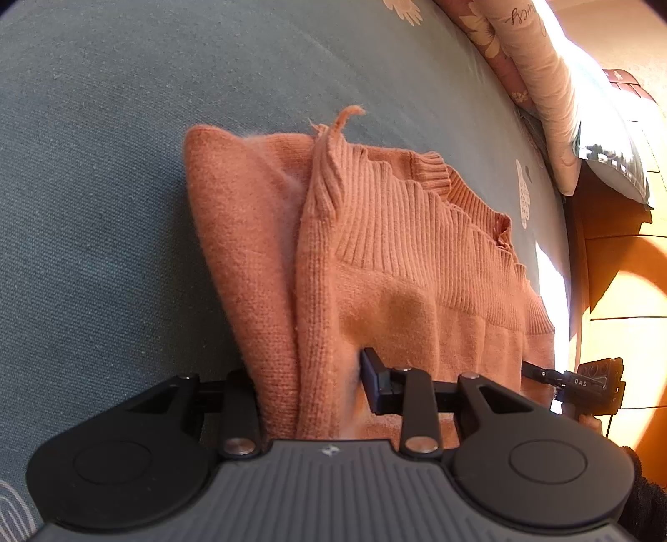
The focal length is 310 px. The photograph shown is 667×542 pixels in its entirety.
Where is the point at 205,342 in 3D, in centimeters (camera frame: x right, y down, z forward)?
(-5.1, 2.4, 11.7)

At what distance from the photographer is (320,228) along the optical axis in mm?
116

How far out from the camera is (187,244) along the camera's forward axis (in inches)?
4.52

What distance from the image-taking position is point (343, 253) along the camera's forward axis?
0.131 m

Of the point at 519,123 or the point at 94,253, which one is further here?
the point at 519,123

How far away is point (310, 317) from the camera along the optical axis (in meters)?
0.102

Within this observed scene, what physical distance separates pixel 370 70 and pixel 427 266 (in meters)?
0.161

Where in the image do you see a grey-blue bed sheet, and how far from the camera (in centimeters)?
(104,166), 9.2 centimeters

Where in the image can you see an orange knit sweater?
[375, 233]

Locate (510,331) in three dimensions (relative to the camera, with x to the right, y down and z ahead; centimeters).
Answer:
(16.5, 4.5, 25.1)

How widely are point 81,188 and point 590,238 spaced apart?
1109 mm

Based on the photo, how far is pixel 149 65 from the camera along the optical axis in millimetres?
100

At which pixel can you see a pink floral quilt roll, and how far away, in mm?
(542, 84), 451 mm

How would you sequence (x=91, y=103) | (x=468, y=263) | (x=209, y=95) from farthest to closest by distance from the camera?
(x=468, y=263)
(x=209, y=95)
(x=91, y=103)

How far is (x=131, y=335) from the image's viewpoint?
0.098m

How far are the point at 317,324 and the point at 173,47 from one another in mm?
150

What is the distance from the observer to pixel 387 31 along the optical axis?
0.228 meters

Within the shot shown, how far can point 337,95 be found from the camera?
0.576 ft

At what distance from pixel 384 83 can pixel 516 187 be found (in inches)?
12.34

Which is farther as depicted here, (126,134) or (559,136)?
(559,136)
